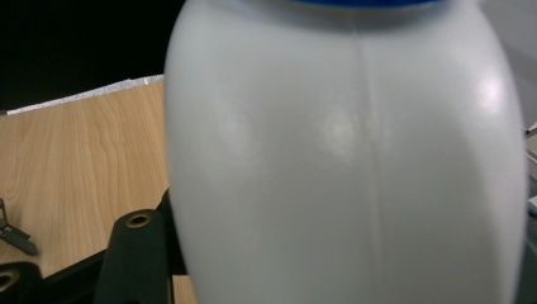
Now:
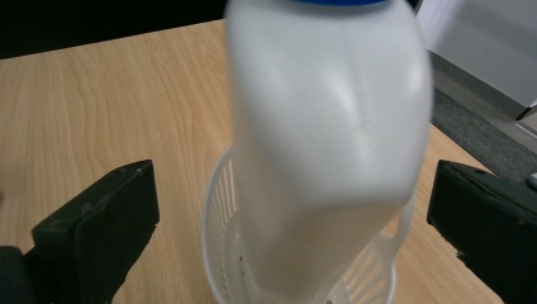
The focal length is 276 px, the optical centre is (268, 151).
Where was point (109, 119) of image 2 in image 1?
[129, 175]
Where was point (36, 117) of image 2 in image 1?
[65, 171]
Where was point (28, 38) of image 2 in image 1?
[47, 60]
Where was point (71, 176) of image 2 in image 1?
[98, 233]
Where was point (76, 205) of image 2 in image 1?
on the gripper
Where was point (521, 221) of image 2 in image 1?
on the gripper
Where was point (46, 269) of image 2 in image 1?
on the gripper
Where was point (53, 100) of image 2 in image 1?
[79, 153]
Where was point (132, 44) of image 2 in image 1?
[147, 93]
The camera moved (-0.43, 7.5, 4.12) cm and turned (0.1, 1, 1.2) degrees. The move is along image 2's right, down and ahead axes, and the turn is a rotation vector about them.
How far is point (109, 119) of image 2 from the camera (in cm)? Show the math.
Match in image 1: (129, 175)
Lens distortion: small
With the camera's turn undone = (129, 175) rotated by (-0.1, -1, -1.2) degrees = (123, 179)
Parallax in y = 179 − 119 = 60 px
Pixels from centre = 179 − 151 = 28 px
Depth = (focal length × move down − pixels from centre × move ahead) ÷ parallax = (276 × 7.5 − 28 × 4.12) ÷ 60 = (2070 − 115.36) ÷ 60 = 1954.64 ÷ 60 = 32.6 cm
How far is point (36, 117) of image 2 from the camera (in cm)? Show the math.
Match in image 1: (65, 171)
Lens distortion: small
With the camera's turn undone = (65, 171) rotated by (-0.1, -1, -1.2) degrees = (58, 176)
Parallax in y = 176 − 117 = 59 px
Pixels from centre = 176 − 151 = 25 px
Depth = (focal length × move down − pixels from centre × move ahead) ÷ parallax = (276 × 7.5 − 25 × 4.12) ÷ 59 = (2070 − 103) ÷ 59 = 1967 ÷ 59 = 33.3 cm
